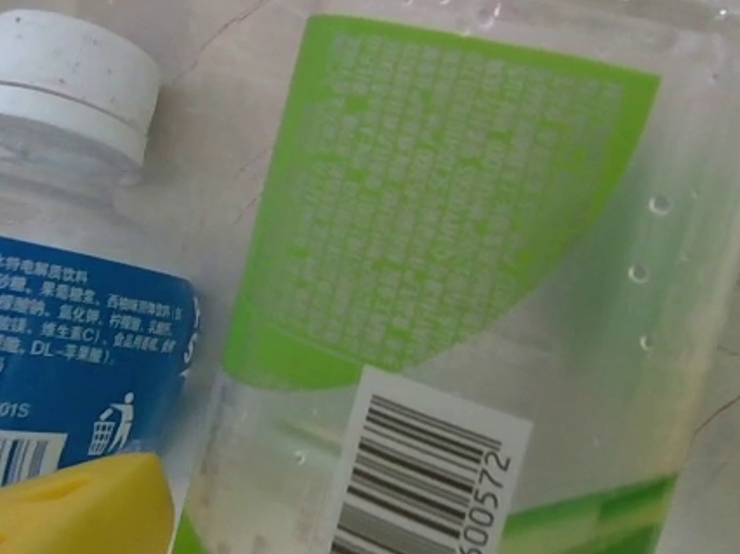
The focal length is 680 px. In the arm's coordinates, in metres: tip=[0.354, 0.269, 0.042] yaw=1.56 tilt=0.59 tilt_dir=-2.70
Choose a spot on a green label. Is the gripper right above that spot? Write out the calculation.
Green label: at (442, 165)
Going straight down, the gripper lands at: (470, 485)
Error right in the picture ≈ 0.007 m (measured parallel to the ground, though from here the point appears left of the landing spot)
Error up in the picture ≈ 0.039 m
Picture right, in the arm's axes = (cos(yaw), sin(yaw)) = (cos(1.56), sin(1.56)) = (0.011, 1.000)
Picture up, in the arm's axes = (-sin(yaw), cos(yaw)) = (-1.000, 0.011)
Move = error right × picture right + error up × picture up = 0.007 × (0.011, 1.000) + 0.039 × (-1.000, 0.011) = (-0.039, 0.007) m
Target = tip + move = (0.354, 0.269) + (-0.039, 0.007) = (0.315, 0.276) m
Length of the move = √((-0.039)² + 0.007²) = 0.040 m
Lined up (within 0.02 m)? 0.040 ≥ 0.02, so no
